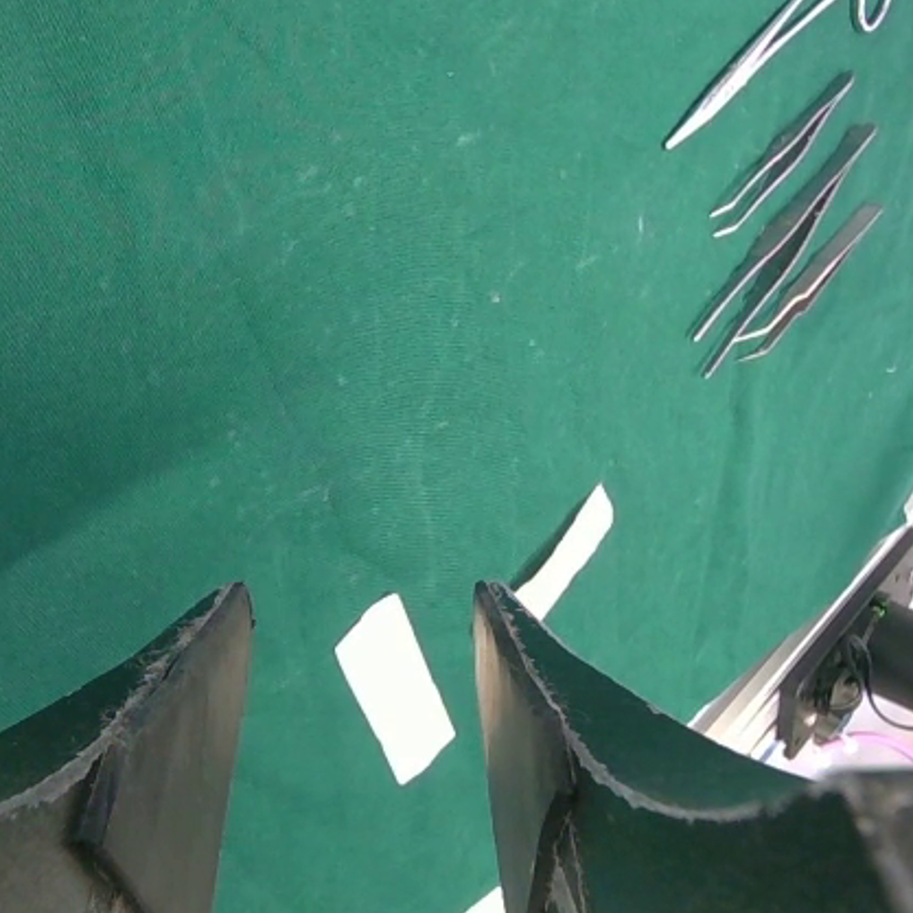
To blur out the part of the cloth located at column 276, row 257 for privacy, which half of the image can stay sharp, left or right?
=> right
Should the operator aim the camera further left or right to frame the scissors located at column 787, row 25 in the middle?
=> right
